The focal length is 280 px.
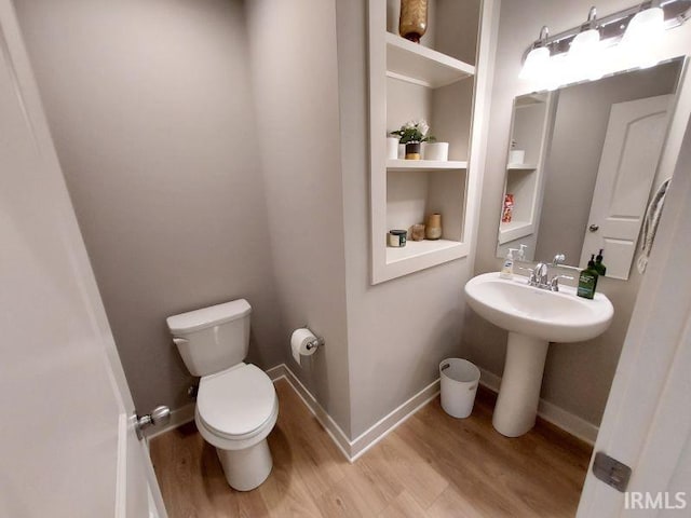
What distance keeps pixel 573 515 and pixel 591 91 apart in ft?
6.17

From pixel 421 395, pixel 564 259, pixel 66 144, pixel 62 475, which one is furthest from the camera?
pixel 421 395

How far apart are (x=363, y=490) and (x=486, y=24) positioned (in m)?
2.36

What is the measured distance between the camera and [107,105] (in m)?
1.26

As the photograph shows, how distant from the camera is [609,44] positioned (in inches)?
46.6

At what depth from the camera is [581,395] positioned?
1514 mm

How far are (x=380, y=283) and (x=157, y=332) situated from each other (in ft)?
4.22

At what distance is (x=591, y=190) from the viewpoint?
134 cm

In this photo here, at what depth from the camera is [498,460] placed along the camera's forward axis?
1448mm

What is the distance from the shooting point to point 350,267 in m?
1.20

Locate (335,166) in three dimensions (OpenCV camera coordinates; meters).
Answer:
(-0.04, -0.37, 1.10)

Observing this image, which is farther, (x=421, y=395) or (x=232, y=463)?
(x=421, y=395)

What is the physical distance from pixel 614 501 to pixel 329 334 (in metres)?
1.08

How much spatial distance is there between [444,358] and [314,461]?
1.01m

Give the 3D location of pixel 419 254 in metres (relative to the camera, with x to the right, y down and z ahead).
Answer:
(0.39, -0.03, 1.46)

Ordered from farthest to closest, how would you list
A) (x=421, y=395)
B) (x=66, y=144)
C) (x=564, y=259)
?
1. (x=421, y=395)
2. (x=564, y=259)
3. (x=66, y=144)

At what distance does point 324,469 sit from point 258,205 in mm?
1530

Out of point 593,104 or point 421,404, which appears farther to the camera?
point 421,404

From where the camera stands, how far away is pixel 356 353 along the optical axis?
1.33 m

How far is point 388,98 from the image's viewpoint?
1490 mm

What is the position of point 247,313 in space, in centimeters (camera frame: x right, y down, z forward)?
(-58, 33, 166)

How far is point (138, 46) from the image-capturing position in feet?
4.23
